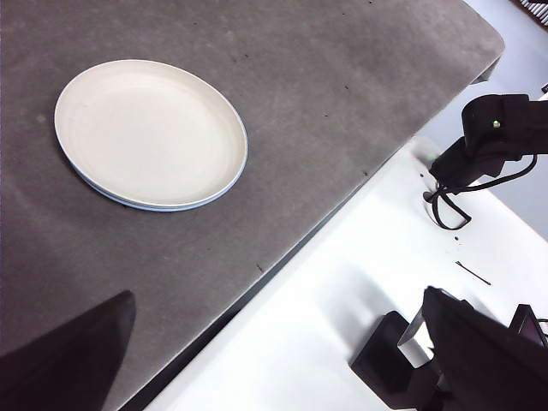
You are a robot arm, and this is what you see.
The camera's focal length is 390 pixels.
Input: So how far away from us is the point at (534, 133) in this picture in centimeters? Say it as you would aloud.
Output: forty-six centimetres
Input: Can you tell if the point at (425, 334) is more than 58 centimetres away from the camera? Write 1 for yes and 0 for no.
Output: 0
Input: Is the point at (253, 179) further away from the camera than the point at (378, 357)? Write 1 for yes and 0 for no.
Output: 1
